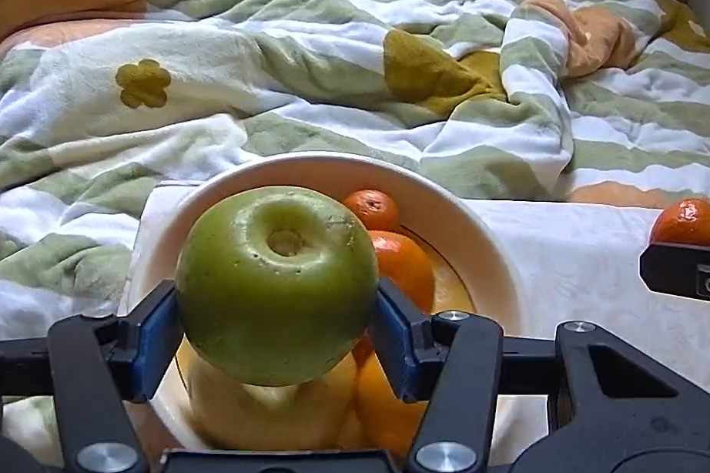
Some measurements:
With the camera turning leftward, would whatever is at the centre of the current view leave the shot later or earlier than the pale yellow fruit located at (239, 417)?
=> Earlier
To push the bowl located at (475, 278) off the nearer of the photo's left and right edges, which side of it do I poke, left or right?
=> Left
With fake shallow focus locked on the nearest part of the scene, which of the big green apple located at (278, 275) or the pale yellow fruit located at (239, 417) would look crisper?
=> The big green apple
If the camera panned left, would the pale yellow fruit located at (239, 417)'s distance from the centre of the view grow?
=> No
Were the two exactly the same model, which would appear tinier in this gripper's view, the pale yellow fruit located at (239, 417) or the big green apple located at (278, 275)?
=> The pale yellow fruit
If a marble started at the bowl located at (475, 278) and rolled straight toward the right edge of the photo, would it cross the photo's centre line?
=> No
